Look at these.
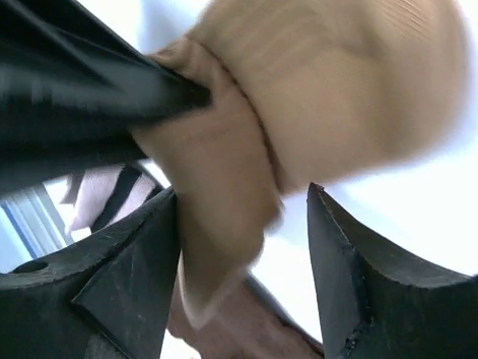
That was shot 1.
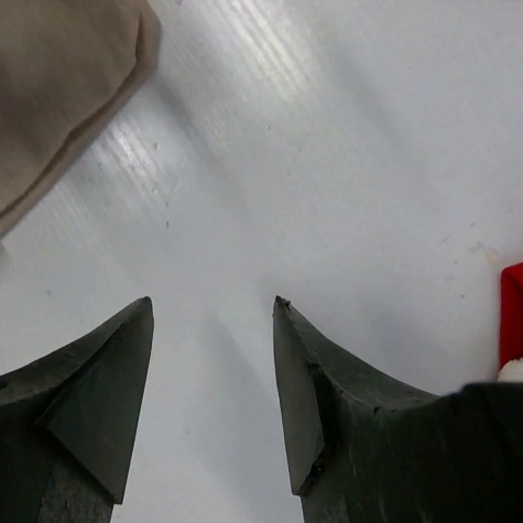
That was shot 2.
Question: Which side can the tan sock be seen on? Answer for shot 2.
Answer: left

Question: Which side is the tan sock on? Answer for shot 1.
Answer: right

